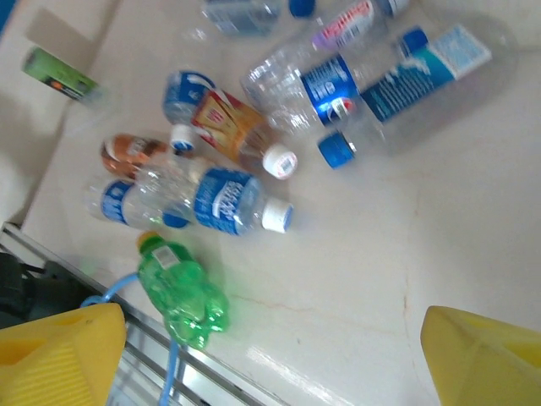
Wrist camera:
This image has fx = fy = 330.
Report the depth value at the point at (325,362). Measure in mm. 283
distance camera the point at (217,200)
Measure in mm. 309
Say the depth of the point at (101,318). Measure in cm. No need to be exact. 8
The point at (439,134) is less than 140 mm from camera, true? No
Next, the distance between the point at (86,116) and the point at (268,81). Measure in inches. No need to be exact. 16
